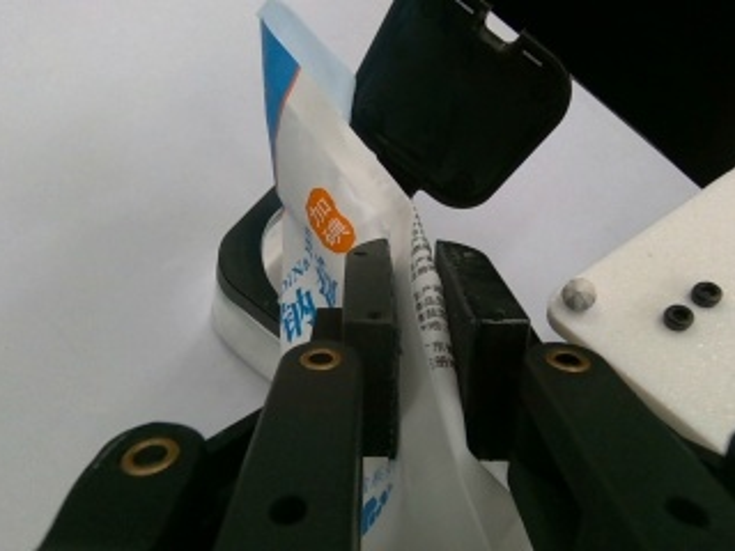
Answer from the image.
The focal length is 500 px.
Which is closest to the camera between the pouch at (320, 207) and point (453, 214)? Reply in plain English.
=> The pouch at (320, 207) is closest.
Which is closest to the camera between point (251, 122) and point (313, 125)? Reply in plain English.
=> Point (313, 125) is closest.
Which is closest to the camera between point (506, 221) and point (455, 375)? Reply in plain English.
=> Point (455, 375) is closest.
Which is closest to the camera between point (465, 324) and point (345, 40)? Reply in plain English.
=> Point (465, 324) is closest.
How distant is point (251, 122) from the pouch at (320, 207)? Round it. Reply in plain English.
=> Roughly 19 centimetres in a straight line.
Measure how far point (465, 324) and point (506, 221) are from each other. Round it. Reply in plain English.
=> Looks like 28 centimetres.
